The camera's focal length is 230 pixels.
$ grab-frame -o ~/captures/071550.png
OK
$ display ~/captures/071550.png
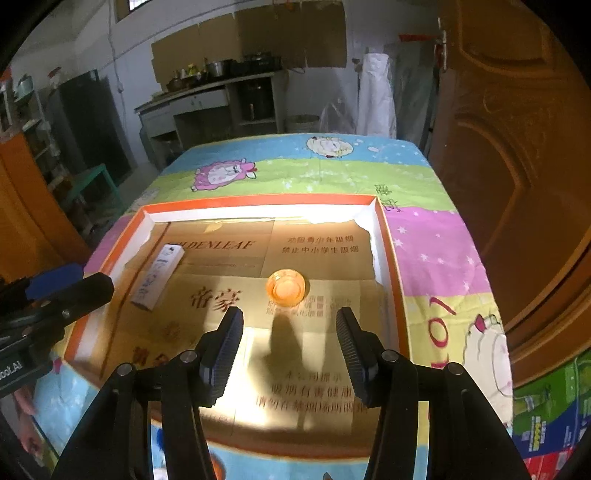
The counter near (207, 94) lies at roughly 123.6 centimeters from the camera.
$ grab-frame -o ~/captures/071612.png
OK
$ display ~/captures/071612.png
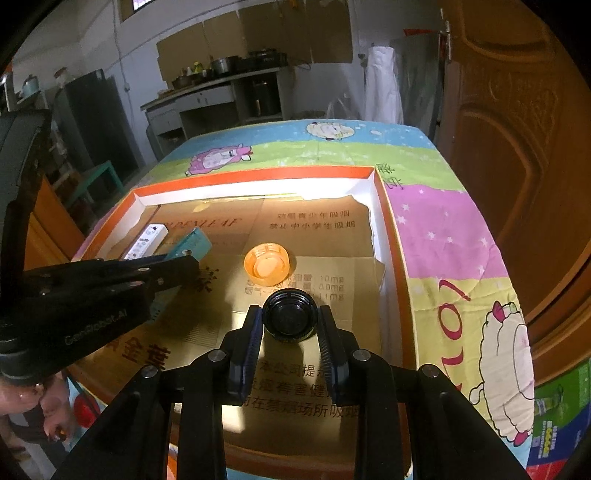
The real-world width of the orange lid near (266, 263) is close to 3.2 centimeters.
